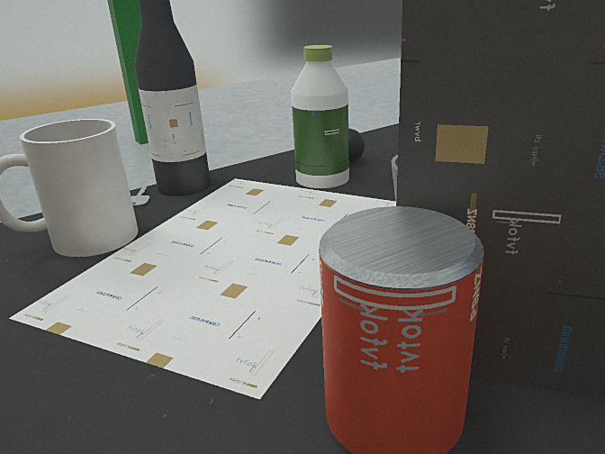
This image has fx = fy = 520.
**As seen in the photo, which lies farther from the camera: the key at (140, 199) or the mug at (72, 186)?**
The key.

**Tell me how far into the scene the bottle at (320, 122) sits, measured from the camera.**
54.8 cm.

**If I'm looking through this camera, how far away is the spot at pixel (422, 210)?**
25.6 cm.

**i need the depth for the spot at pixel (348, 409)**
24.4 cm.

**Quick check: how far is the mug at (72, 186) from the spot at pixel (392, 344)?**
32.9 cm.

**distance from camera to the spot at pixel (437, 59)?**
23.1 cm.

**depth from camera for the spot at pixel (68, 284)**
42.4 cm.

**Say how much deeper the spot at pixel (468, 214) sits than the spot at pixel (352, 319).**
4.0 cm.

